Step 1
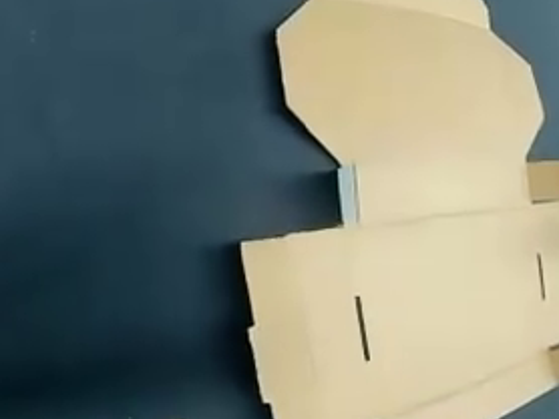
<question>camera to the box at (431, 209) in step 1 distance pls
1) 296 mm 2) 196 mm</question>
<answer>1</answer>
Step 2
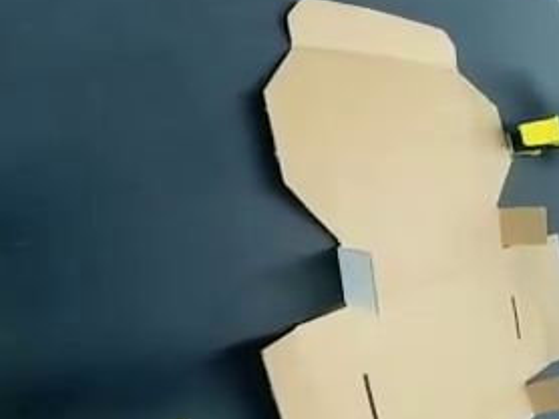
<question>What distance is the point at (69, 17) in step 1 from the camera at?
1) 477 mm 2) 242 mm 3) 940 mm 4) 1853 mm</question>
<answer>2</answer>
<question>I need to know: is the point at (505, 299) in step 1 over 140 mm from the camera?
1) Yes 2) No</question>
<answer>1</answer>
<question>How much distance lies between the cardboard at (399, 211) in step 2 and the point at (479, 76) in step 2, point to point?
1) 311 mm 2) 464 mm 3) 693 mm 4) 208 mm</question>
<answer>4</answer>
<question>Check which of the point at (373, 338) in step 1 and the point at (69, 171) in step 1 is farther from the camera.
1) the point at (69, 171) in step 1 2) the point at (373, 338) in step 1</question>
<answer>2</answer>
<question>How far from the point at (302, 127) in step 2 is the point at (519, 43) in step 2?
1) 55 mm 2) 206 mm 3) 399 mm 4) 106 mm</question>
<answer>3</answer>
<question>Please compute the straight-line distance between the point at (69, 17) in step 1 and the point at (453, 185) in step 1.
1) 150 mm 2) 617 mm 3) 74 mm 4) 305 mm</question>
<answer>4</answer>
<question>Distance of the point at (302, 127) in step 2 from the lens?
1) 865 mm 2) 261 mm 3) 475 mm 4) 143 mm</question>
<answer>2</answer>
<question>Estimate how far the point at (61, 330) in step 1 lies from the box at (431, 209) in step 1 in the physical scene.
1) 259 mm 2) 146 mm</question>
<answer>1</answer>
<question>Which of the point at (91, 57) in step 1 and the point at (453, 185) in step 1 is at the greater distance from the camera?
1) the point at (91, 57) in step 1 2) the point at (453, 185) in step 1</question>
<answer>2</answer>
